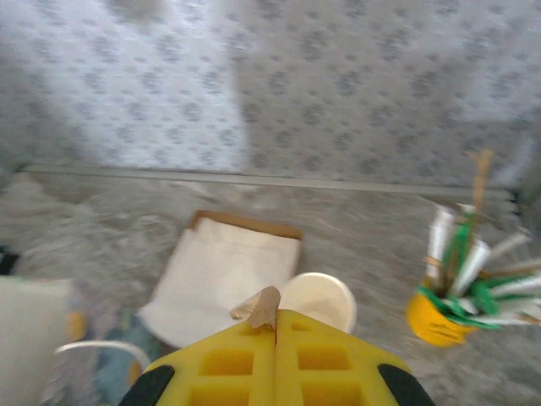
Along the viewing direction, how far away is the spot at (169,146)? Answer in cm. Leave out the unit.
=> 72.8
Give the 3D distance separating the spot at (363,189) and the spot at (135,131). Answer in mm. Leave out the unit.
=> 502
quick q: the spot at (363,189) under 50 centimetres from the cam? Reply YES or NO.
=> NO.
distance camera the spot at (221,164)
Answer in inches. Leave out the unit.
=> 29.5
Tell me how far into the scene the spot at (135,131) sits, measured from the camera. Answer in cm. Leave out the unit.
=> 70.4
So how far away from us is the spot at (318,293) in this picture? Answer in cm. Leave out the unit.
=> 43.3
